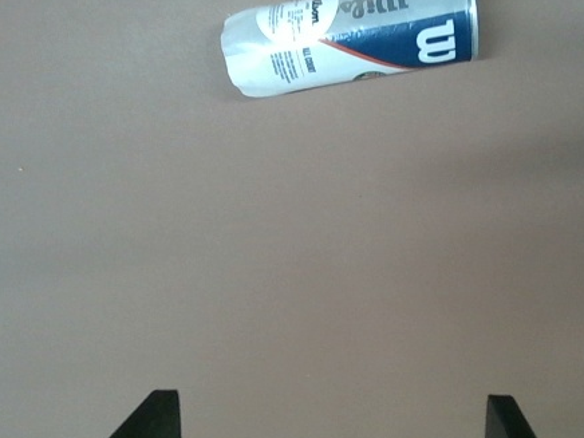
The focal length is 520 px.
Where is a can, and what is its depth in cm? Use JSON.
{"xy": [418, 22], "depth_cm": 40.8}
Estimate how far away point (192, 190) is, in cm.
54.4
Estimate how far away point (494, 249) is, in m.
0.55
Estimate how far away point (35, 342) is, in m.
0.62
